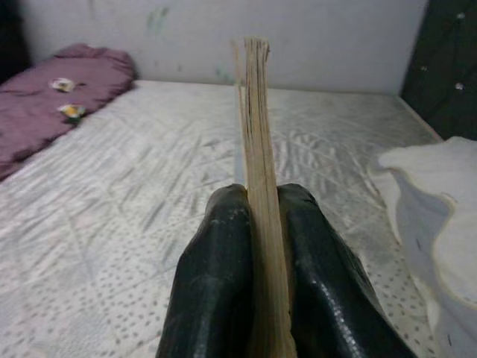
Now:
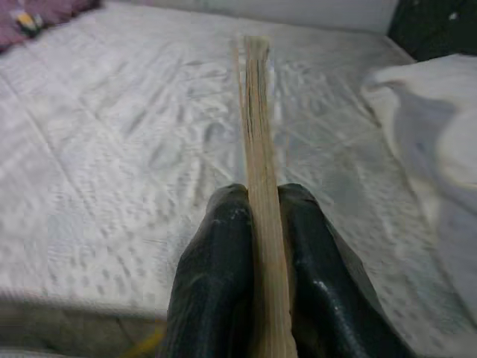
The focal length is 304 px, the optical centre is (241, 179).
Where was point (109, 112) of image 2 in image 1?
[132, 204]
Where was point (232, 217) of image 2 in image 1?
on the gripper
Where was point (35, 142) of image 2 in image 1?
[67, 241]
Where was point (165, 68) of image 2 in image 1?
[184, 152]
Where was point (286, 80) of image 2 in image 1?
[296, 156]
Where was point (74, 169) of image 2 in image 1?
[97, 270]
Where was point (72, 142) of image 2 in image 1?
[98, 240]
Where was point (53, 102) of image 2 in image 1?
[85, 196]
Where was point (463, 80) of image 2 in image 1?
[459, 176]
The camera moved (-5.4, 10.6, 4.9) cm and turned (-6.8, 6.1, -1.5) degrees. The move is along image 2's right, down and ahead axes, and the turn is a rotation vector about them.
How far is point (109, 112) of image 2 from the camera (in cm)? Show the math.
In image 1: (132, 204)
Lens distortion: small
Without the rotation = (132, 204) rotated by (6.8, -6.1, 1.5) degrees = (94, 165)
Disparity in y = 165 − 112 = 53 px
Pixels from centre = 165 − 179 = -14 px
Depth = (focal length × move down − pixels from centre × move ahead) / disparity = (304 × 10.6 − (-14) × 4.9) / 53 = (3222.4 − (-68.6)) / 53 = 3291 / 53 = 62.1 cm
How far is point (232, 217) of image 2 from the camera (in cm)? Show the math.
In image 1: it moves with the camera, so can't triangulate
Depth ≈ 6.9 cm
